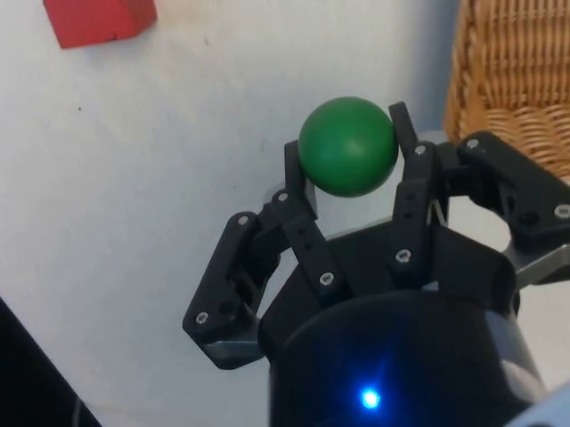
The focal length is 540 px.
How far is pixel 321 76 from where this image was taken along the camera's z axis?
37.9 cm

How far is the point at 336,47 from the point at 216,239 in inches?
7.61

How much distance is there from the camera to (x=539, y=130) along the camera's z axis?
1.170 ft

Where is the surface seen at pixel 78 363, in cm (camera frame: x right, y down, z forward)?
(-22.2, 15.0, 58.4)

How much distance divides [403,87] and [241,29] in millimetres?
118

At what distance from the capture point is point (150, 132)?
416mm

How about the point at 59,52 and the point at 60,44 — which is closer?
the point at 60,44

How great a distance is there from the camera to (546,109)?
1.195 feet

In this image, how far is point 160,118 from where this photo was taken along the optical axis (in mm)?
408

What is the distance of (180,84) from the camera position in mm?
391

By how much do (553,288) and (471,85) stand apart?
243 millimetres

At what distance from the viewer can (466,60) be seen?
0.301 metres

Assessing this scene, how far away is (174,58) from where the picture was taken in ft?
1.246

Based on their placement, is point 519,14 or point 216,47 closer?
point 519,14

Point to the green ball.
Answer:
(347, 147)

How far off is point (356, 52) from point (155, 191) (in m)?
0.195

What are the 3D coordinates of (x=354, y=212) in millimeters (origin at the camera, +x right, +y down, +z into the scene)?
(55, -9, 444)

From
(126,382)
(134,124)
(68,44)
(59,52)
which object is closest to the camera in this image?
(68,44)
